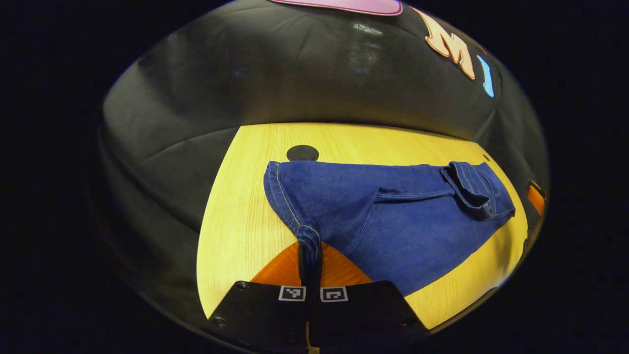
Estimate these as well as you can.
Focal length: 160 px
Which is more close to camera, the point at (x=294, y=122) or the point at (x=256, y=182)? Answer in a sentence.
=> Of the point at (x=294, y=122) and the point at (x=256, y=182), the shallower in depth is the point at (x=256, y=182).
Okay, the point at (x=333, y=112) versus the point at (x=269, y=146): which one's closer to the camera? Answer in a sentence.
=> Between the point at (x=333, y=112) and the point at (x=269, y=146), the one that comes first in depth is the point at (x=269, y=146).
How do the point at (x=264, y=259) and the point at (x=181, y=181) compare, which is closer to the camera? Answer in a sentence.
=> Comparing the point at (x=264, y=259) and the point at (x=181, y=181), the smaller distance from the camera belongs to the point at (x=264, y=259).
